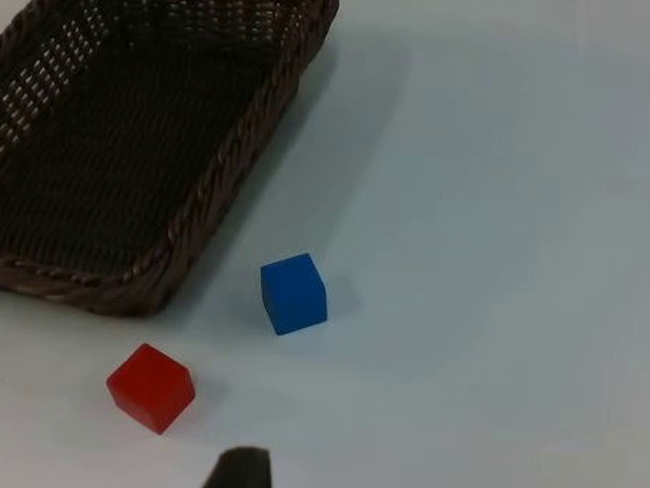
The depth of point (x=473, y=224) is 53cm.
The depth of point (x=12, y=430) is 44cm.
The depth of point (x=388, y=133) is 59cm.
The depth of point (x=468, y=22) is 67cm.
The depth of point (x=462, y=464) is 42cm.
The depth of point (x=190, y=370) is 46cm.
